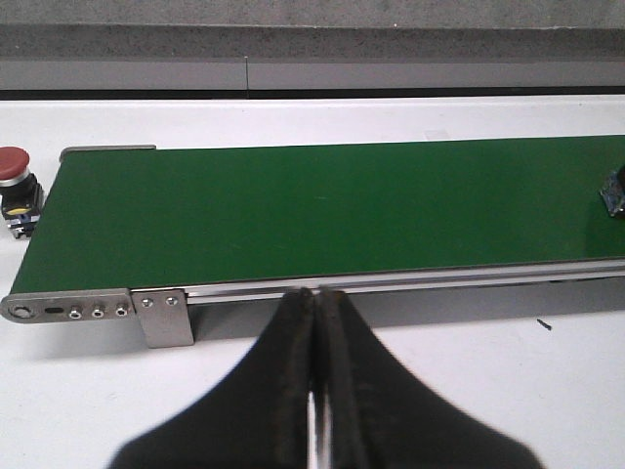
Q1. If I'm looking through this camera, how far away is point 568,106? A rough figure will do.
A1. The camera is 0.64 m from point 568,106.

Q2. If I'm looking through this camera, how far away is point 217,260? A rough figure will do.
A2. The camera is 0.33 m from point 217,260.

Q3. If I'm looking through this camera, how far away is point 518,217? A rough figure will do.
A3. The camera is 0.38 m from point 518,217.

Q4. If I'm looking through this camera, how far away is point 173,428? A rough figure will do.
A4. The camera is 0.06 m from point 173,428.

Q5. If I'm looking through this camera, how far away is point 371,360? A rough figure will do.
A5. The camera is 0.08 m from point 371,360.

